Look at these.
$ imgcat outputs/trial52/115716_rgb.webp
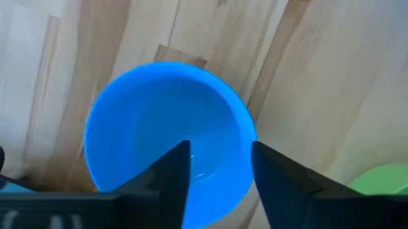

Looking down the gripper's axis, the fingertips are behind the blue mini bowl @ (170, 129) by 0.05 metres.
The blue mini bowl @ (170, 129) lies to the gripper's left.
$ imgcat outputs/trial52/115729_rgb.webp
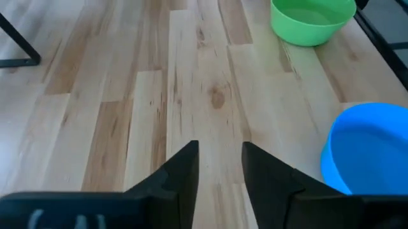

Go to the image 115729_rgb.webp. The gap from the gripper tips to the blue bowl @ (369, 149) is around 0.21 metres.
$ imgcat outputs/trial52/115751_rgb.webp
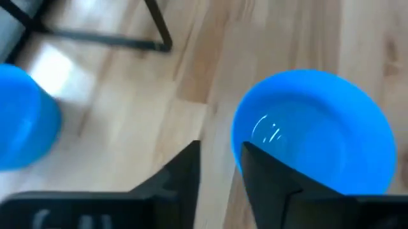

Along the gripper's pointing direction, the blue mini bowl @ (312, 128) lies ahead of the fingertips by 0.08 metres.
